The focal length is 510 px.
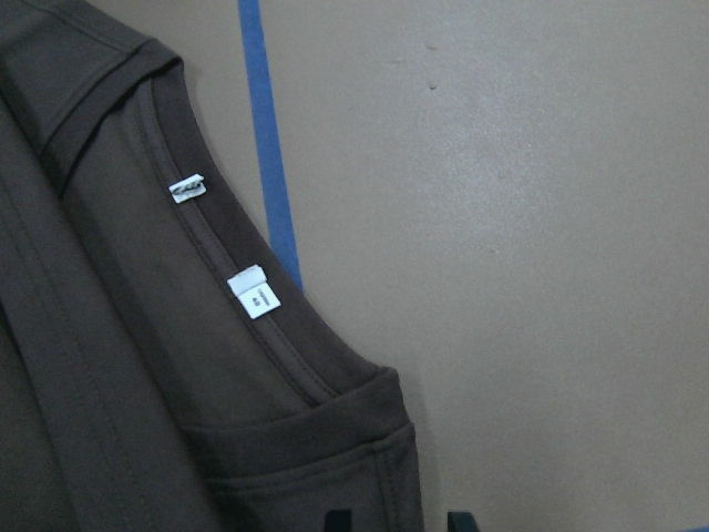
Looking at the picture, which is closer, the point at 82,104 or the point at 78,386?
the point at 78,386

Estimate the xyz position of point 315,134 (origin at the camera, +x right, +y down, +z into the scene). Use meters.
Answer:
(-0.017, -0.055, 0.219)

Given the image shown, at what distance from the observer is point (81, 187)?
0.216 metres

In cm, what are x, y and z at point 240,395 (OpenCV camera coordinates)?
(-4.1, 4.7, 18.3)

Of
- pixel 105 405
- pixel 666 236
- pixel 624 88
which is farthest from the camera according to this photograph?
pixel 624 88

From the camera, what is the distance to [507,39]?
0.229 meters

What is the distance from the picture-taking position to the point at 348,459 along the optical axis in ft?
0.569

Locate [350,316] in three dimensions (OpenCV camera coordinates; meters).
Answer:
(-0.002, 0.020, 0.191)

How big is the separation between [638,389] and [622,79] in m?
0.130

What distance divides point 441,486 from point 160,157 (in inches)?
6.70

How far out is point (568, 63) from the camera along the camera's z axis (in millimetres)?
223

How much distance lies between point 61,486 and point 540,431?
16.3 centimetres

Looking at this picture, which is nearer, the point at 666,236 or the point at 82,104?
the point at 666,236

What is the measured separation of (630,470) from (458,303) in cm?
7.8

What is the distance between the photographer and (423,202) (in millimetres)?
205

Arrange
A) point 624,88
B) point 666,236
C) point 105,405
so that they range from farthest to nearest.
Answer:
point 624,88 > point 666,236 > point 105,405

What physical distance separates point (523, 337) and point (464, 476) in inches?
2.05

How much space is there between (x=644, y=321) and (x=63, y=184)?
23.6 cm

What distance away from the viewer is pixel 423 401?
0.179 meters

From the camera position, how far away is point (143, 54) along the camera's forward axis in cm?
23.7

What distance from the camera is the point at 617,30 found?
22.7 centimetres

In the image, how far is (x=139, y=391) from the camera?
176 millimetres

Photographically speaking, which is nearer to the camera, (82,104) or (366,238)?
(366,238)
